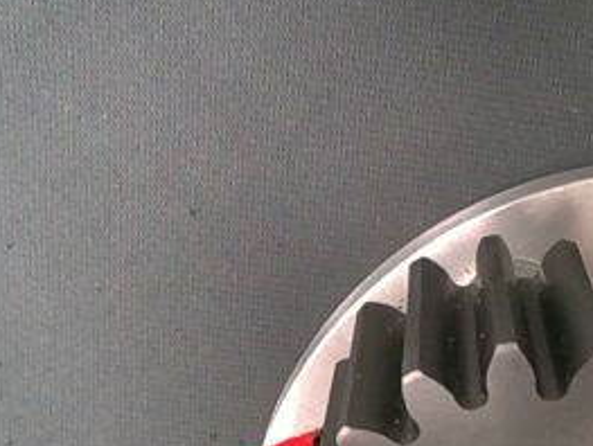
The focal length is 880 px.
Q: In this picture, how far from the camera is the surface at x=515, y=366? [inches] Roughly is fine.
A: Around 3 inches.
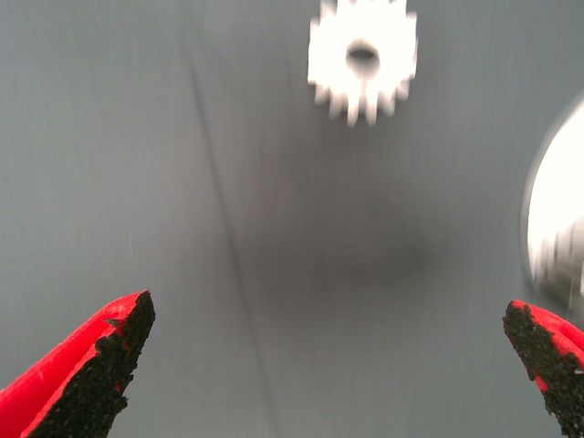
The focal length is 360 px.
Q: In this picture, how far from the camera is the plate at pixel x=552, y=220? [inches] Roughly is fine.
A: Around 7 inches.
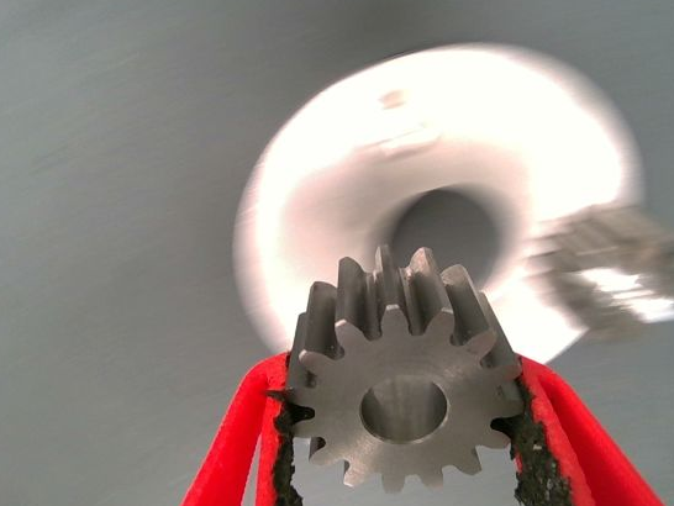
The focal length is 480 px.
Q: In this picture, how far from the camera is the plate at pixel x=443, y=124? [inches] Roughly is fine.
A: Around 6 inches.
